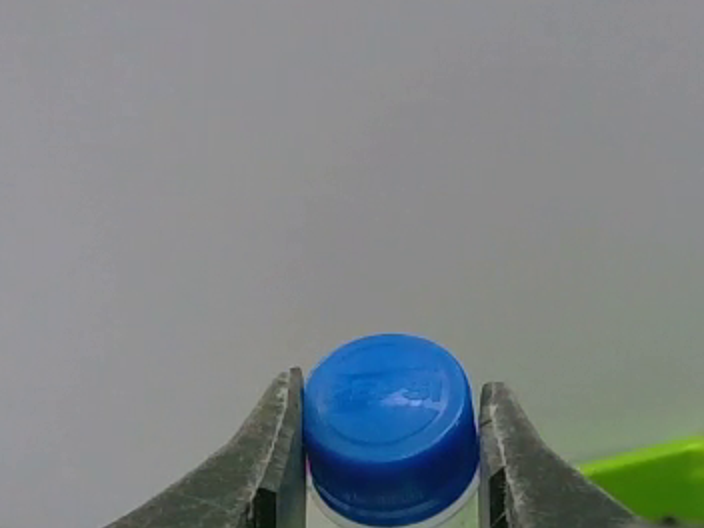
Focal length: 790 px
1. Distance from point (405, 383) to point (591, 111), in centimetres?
47.7 cm
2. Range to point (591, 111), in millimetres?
563 mm
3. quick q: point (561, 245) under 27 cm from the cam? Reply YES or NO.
NO
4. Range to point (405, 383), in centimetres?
13.6 cm
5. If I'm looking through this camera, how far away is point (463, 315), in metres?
0.620 m
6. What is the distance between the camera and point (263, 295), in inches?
25.6 in
